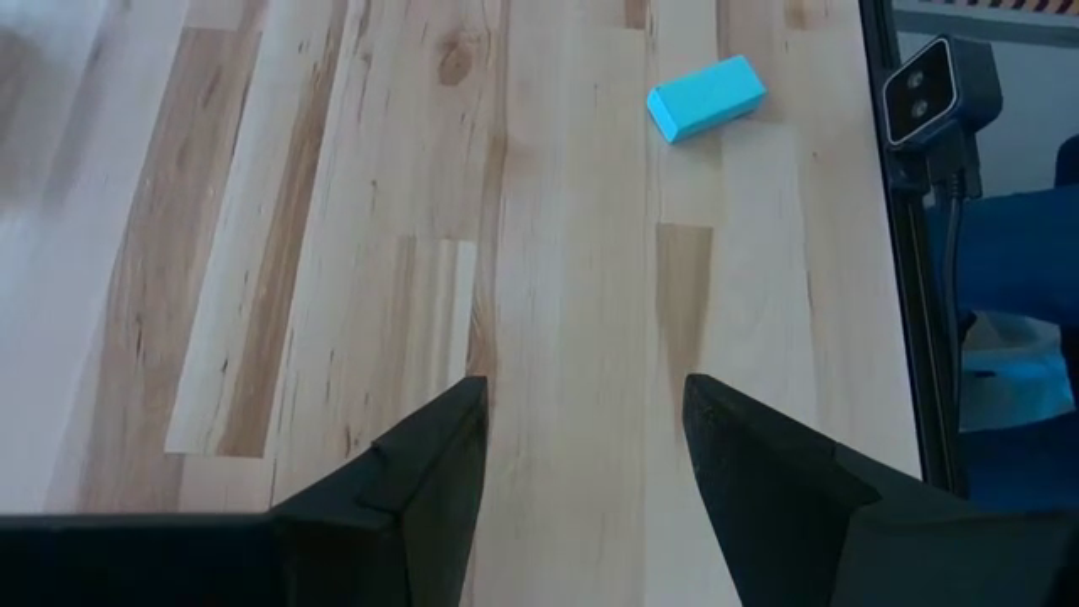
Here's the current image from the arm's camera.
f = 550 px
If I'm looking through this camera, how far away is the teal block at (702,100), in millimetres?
Around 302 millimetres.
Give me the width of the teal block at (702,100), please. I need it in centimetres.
About 3.1 centimetres, judging by the image.
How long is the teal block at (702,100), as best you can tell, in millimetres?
Somewhere around 64 millimetres.
